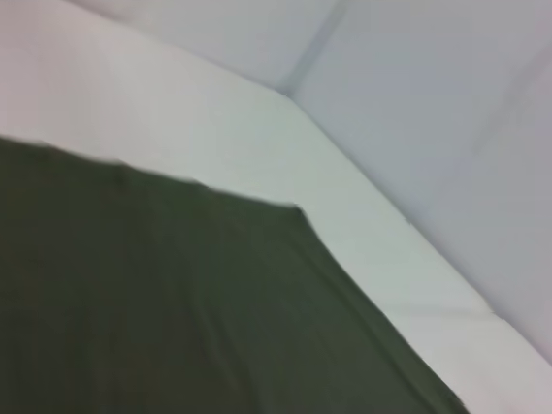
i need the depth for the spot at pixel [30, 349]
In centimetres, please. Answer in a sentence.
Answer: In camera coordinates, the spot at pixel [30, 349] has a depth of 31.8 cm.
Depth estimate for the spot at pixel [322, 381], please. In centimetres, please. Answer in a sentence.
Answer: From where the picture was taken, the spot at pixel [322, 381] is about 45.6 cm away.
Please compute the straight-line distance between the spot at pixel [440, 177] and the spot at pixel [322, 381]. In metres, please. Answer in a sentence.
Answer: The actual distance between the spot at pixel [440, 177] and the spot at pixel [322, 381] is close to 0.597 m.
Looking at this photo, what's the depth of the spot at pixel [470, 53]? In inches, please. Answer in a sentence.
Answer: Along the camera's viewing axis, the spot at pixel [470, 53] is 37.9 in out.
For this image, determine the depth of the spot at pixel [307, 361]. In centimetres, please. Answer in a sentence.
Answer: From the viewpoint of this photo, the spot at pixel [307, 361] is 46.5 cm away.
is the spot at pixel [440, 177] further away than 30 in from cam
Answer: yes
